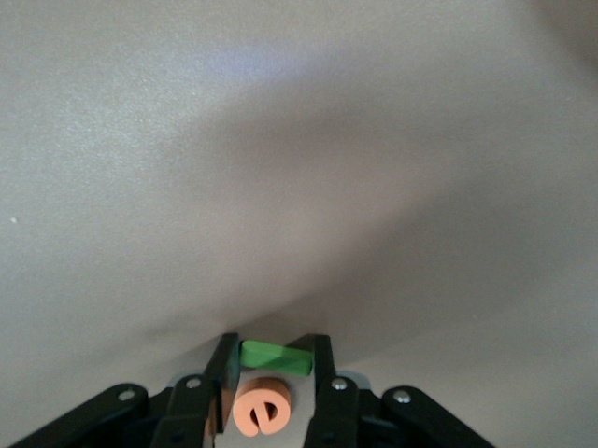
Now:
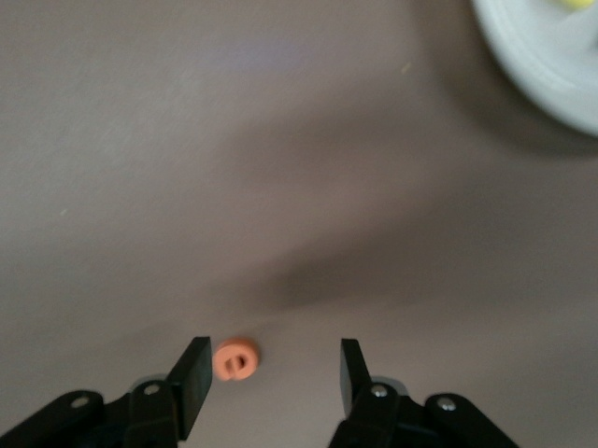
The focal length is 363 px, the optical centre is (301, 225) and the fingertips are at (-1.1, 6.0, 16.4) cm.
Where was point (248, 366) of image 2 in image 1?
[278, 418]
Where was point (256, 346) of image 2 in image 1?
[287, 391]
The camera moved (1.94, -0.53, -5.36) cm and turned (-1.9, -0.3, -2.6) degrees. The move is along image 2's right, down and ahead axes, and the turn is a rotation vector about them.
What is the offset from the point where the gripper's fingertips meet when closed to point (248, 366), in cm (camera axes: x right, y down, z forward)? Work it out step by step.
Same point in image 1: (278, 418)
Lens distortion: small
With the camera's turn undone = (278, 418) rotated by (1.9, 0.3, 2.6) degrees = (272, 402)
Parallax in y = 402 - 366 = 36 px
Pixels from centre = 402 - 225 = 177 px
Depth = (focal length * move down - pixels from centre * move ahead) / parallax = (363 * (-0.53) - 177 * (-5.36)) / 36 = (-192.39 - (-948.72)) / 36 = 756.33 / 36 = 21.0 cm
Right of the camera = (x - centre x) * depth / focal length = (248 - 301) * 21.0 / 363 = -3.1 cm
Down from the camera = (y - centre y) * depth / focal length = (366 - 225) * 21.0 / 363 = 8.2 cm
Offset = (right, down, depth) - fingertips = (-3.1, 8.2, 21.0) - (-1.1, 6.0, 16.4) = (-2.0, 2.2, 4.6) cm
Between the fingers? no
